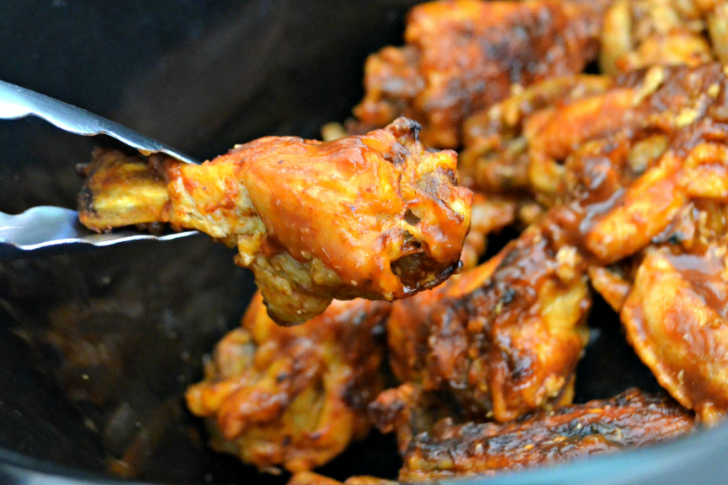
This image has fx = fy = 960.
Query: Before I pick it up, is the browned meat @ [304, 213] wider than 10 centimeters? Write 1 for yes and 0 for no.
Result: 0
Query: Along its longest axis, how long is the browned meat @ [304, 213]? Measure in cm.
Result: About 8.5 centimeters
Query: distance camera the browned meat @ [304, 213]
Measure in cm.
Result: About 20.4 centimeters
